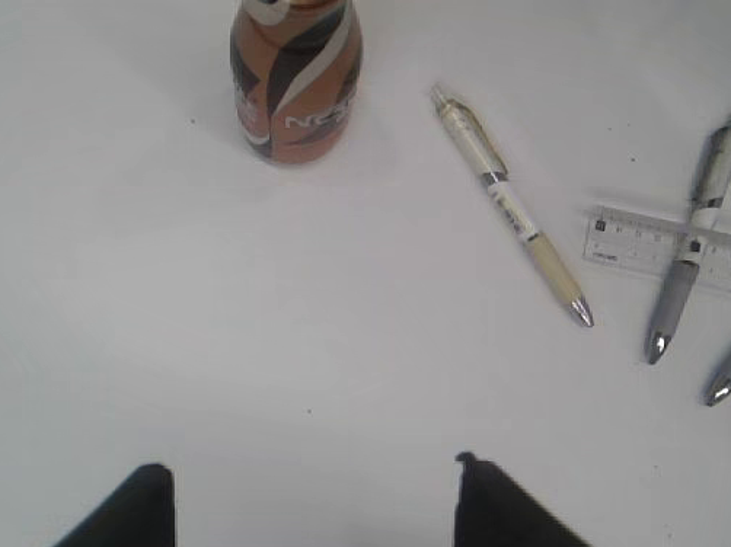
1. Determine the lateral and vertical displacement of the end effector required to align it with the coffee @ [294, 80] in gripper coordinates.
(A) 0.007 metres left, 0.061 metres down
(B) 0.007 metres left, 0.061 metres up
(B) 0.007 metres left, 0.061 metres up
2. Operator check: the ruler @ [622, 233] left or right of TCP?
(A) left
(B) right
(B) right
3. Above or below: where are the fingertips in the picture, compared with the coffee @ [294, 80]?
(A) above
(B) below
(B) below
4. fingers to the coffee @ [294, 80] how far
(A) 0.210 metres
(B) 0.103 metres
(A) 0.210 metres
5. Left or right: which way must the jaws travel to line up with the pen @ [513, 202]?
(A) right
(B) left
(A) right
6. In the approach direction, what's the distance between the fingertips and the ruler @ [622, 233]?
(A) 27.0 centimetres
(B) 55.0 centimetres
(A) 27.0 centimetres
